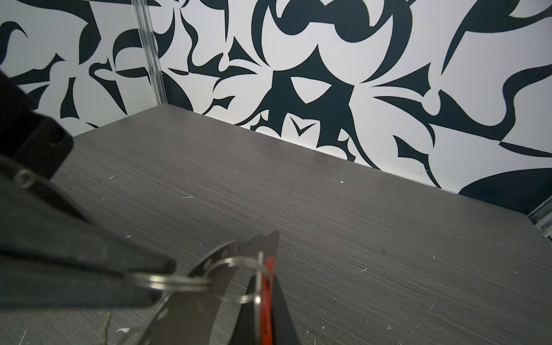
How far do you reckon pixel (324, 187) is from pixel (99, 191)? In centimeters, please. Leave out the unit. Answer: 48.1
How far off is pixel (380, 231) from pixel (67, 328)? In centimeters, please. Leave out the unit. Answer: 48.0
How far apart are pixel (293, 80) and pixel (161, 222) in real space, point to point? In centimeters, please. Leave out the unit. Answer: 45.5
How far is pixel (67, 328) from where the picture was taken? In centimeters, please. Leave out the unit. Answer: 22.7
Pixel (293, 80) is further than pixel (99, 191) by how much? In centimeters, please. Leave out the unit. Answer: 13.7
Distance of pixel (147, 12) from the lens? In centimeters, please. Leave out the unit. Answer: 62.4
